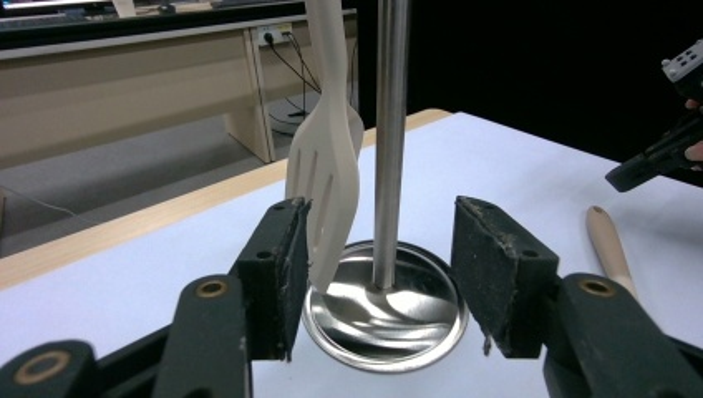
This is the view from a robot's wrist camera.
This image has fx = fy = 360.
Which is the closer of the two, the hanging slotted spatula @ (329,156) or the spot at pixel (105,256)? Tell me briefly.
The hanging slotted spatula @ (329,156) is nearer the lens.

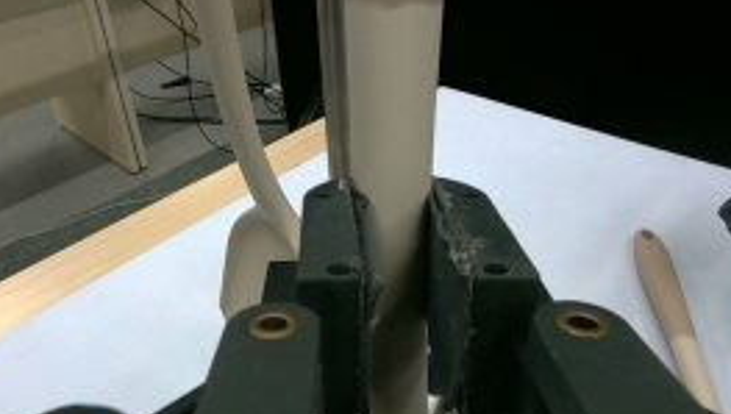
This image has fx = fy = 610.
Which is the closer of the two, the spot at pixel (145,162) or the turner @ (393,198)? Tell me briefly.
The turner @ (393,198) is nearer the lens.

